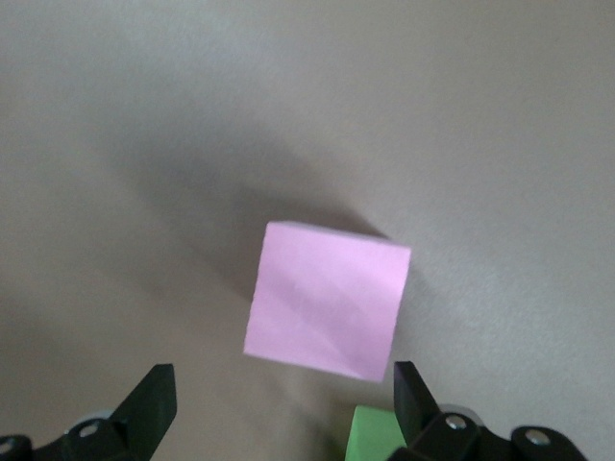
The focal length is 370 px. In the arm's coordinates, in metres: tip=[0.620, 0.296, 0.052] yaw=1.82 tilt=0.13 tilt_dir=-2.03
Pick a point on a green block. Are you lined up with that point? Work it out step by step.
Green block: pixel (377, 436)
Going straight down, the gripper lands at: (285, 367)
Gap right in the image ≈ 0.042 m
Gap up in the image ≈ -0.047 m
Image right, in the arm's axes = (cos(yaw), sin(yaw)) = (cos(1.82), sin(1.82)) = (-0.247, 0.969)
Image up, in the arm's axes = (-sin(yaw), cos(yaw)) = (-0.969, -0.247)
Move = gap right × image right + gap up × image up = 0.042 × (-0.247, 0.969) + (-0.047) × (-0.969, -0.247) = (0.035, 0.052) m
Target = tip + move = (0.620, 0.296) + (0.035, 0.052) = (0.655, 0.348) m
Length of the move = √(0.035² + 0.052²) = 0.063 m
Lined up (within 0.02 m)? 0.063 ≥ 0.02, so no
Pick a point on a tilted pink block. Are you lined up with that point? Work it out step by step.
Tilted pink block: pixel (327, 300)
Going straight down, the gripper lands at: (285, 367)
Gap right in the image ≈ 0.019 m
Gap up in the image ≈ 0.030 m
Image right, in the arm's axes = (cos(yaw), sin(yaw)) = (cos(1.82), sin(1.82)) = (-0.247, 0.969)
Image up, in the arm's axes = (-sin(yaw), cos(yaw)) = (-0.969, -0.247)
Move = gap right × image right + gap up × image up = 0.019 × (-0.247, 0.969) + 0.030 × (-0.969, -0.247) = (-0.034, 0.011) m
Target = tip + move = (0.620, 0.296) + (-0.034, 0.011) = (0.586, 0.307) m
Length of the move = √((-0.034)² + 0.011²) = 0.036 m
Lined up (within 0.02 m)? 0.036 ≥ 0.02, so no
